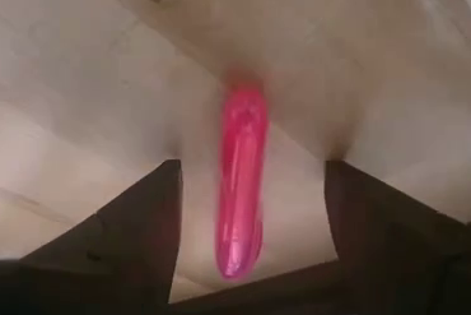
The sideways correction needed to align the end effector with the pink marker is 5 mm left.
